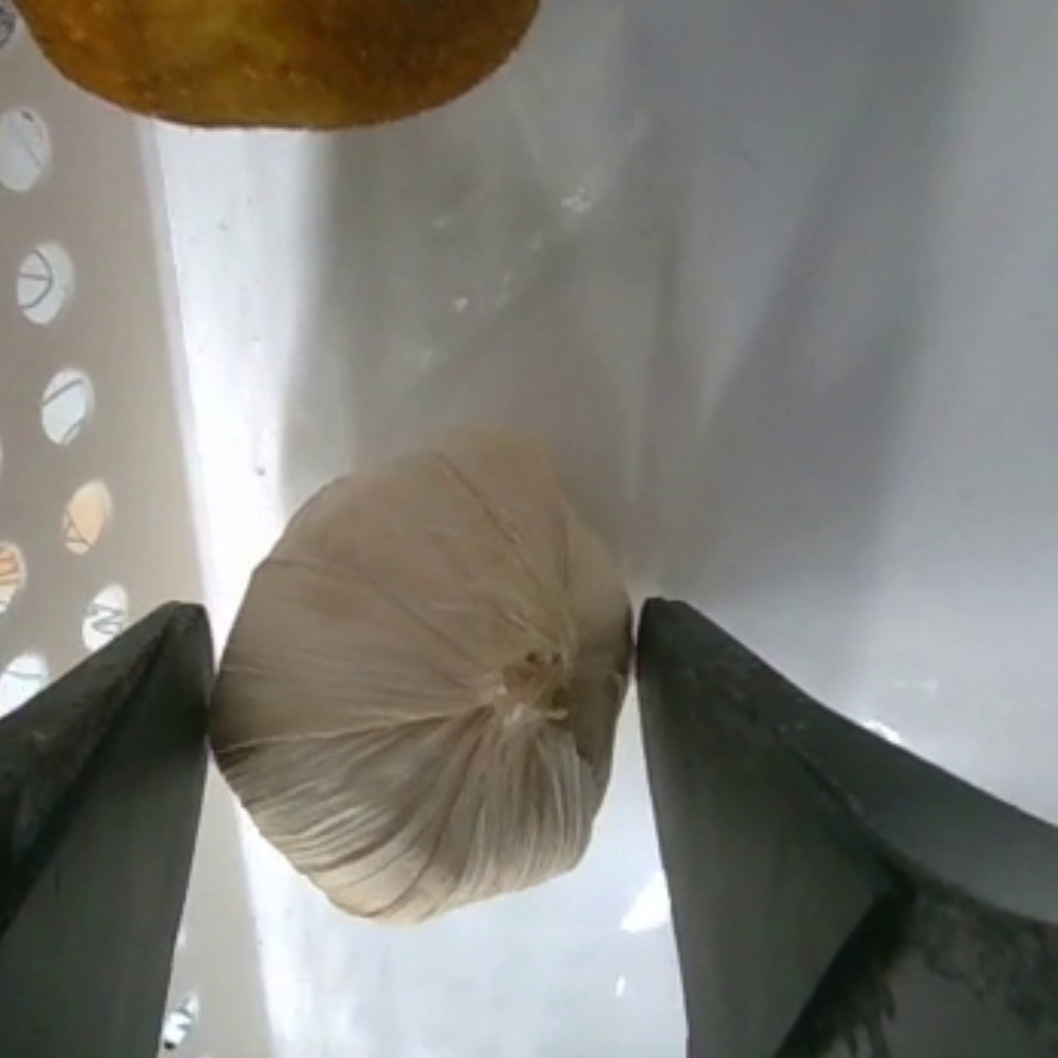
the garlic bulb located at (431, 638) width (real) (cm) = 4.6
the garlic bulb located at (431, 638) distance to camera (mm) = 131
